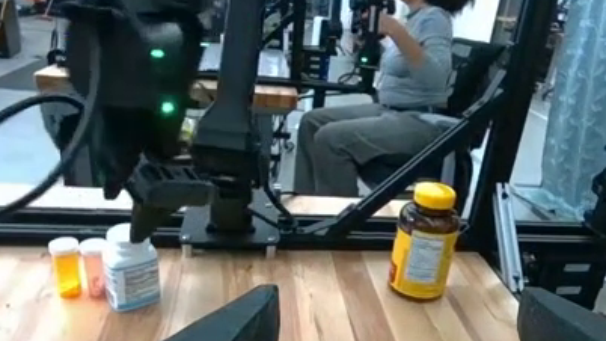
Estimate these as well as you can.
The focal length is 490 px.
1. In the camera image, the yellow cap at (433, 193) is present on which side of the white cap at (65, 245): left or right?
right
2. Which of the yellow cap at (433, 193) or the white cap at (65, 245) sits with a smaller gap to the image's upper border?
the yellow cap
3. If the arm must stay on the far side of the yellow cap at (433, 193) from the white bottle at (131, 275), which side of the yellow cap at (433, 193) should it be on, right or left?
right
